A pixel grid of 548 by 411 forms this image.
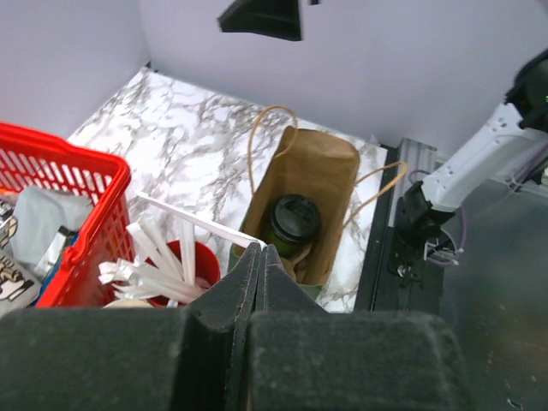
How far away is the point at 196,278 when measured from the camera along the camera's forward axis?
1.761 ft

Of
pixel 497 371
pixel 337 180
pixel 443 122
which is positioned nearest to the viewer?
pixel 337 180

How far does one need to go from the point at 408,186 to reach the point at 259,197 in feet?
1.610

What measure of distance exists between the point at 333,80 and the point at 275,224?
0.465 metres

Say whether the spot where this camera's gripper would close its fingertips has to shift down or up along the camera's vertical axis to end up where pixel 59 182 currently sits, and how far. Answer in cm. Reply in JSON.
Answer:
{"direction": "up", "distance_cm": 5.9}

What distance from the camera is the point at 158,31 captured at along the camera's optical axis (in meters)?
0.875

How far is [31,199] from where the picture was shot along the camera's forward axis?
1.424 ft

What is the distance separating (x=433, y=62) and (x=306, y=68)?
0.286 m

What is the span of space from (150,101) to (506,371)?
962mm

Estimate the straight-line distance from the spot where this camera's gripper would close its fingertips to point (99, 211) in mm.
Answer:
317

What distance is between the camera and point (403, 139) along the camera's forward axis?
2.900ft

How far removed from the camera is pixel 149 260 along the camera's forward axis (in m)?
0.462

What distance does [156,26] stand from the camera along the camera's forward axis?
34.13 inches

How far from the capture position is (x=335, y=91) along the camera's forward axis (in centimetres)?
83.9

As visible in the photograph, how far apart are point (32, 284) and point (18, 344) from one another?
43.9cm

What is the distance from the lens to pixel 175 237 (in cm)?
65.2

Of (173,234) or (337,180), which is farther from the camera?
(173,234)

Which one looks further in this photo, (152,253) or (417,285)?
(417,285)

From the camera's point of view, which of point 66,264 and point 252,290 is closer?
point 252,290

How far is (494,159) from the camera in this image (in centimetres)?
48.7

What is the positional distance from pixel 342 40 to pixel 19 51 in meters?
0.628

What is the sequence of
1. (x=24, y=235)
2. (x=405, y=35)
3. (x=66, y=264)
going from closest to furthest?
1. (x=66, y=264)
2. (x=24, y=235)
3. (x=405, y=35)

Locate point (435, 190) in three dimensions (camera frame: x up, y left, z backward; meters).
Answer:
(0.033, -0.274, -0.574)

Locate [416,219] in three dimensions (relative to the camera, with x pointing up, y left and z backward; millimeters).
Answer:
(-18, -257, -612)

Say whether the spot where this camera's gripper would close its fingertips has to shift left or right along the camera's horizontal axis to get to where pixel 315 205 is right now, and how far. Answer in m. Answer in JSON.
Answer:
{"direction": "right", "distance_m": 0.072}

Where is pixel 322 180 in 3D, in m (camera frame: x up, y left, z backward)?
(0.047, -0.073, -0.536)

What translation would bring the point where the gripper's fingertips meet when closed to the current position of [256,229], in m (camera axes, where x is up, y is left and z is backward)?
(-0.010, 0.023, -0.351)
